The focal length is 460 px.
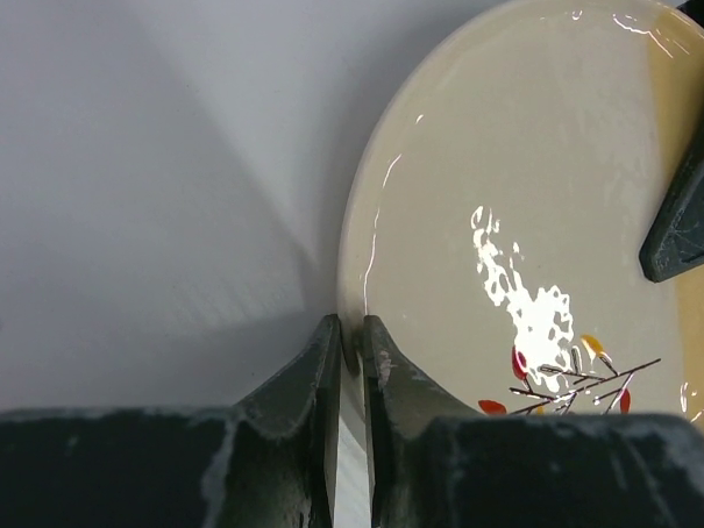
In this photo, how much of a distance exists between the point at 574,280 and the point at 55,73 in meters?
0.19

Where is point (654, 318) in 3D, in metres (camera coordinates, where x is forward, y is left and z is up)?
(0.200, -0.136, -0.024)

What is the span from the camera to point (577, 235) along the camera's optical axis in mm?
185

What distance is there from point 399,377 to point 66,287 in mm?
81

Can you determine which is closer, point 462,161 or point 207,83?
point 207,83

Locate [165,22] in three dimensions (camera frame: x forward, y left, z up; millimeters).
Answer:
(123, 51, 66)

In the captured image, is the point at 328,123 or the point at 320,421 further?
the point at 328,123

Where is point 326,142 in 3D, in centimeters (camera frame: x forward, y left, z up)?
(14.9, 0.8, 4.0)

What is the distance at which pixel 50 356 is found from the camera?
106mm

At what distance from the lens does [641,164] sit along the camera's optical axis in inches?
7.47

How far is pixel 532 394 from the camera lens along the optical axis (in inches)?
7.20

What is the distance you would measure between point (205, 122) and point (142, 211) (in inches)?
1.21

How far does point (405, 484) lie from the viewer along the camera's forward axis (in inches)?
1.99

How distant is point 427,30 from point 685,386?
0.20m

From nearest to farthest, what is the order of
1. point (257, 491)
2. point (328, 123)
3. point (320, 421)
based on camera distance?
point (257, 491) < point (320, 421) < point (328, 123)

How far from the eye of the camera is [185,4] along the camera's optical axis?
12.7cm

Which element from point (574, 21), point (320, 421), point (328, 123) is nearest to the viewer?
point (320, 421)

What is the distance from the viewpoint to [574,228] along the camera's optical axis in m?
0.18

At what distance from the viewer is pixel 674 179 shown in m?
0.19

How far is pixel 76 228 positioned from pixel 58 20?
2.00 inches

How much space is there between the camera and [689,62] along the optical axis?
0.621 feet

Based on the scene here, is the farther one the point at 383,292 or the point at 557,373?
the point at 557,373

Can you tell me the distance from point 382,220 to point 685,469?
0.13 meters
